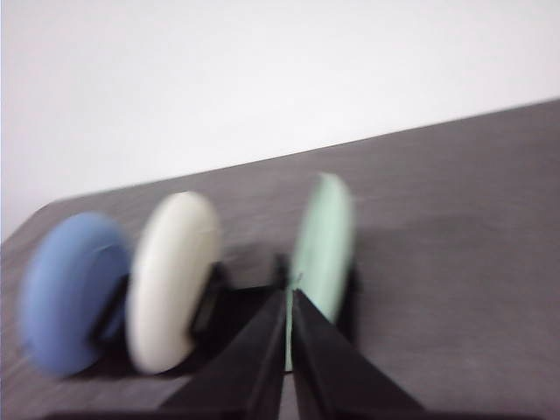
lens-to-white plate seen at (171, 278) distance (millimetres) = 375
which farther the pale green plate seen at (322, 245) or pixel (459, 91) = pixel (459, 91)
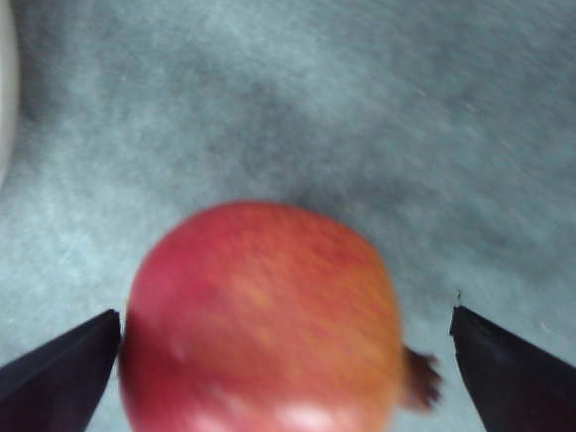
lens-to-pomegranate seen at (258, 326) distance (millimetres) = 97
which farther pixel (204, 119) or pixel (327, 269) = pixel (204, 119)
